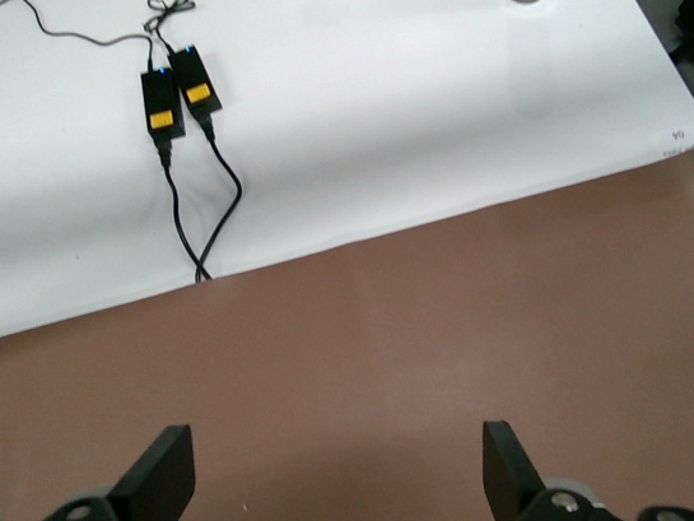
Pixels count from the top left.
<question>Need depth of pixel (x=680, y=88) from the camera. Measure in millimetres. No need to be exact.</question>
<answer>689</answer>
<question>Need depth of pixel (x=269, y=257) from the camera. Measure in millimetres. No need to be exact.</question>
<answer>653</answer>
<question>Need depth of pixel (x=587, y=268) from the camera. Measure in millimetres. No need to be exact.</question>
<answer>608</answer>
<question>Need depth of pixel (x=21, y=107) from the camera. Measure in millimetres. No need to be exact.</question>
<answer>773</answer>
